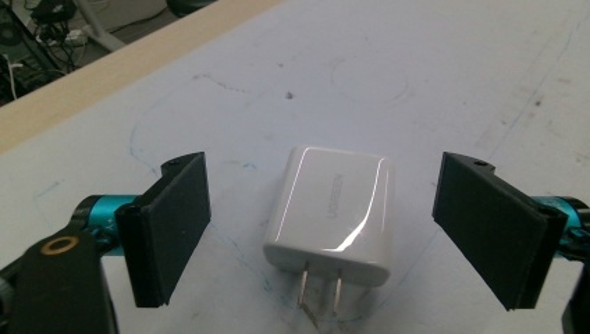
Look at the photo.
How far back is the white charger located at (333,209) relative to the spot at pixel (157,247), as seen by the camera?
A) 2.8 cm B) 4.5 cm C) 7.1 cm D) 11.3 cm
B
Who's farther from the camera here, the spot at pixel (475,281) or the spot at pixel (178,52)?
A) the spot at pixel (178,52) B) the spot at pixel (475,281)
A
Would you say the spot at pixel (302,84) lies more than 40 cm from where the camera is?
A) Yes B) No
B
